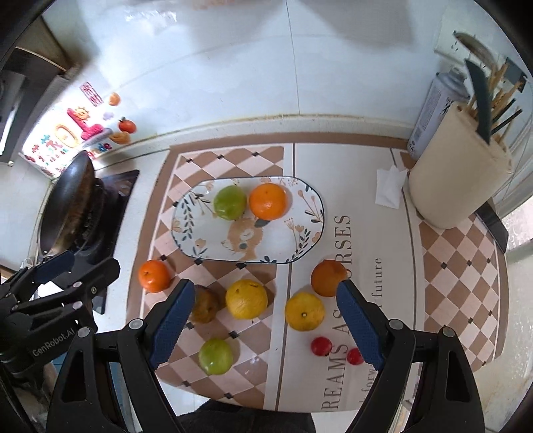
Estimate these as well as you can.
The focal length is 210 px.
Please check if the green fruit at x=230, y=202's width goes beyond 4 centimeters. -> Yep.
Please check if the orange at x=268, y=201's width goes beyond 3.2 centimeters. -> Yep.
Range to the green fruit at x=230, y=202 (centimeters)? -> It's about 33.1 centimeters away.
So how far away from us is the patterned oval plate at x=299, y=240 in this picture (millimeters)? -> It's roughly 332 millimeters from the lens.
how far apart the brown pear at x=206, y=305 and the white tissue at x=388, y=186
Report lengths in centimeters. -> About 37.4 centimeters, straight-line.
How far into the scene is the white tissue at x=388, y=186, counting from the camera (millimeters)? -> Its depth is about 331 millimeters.
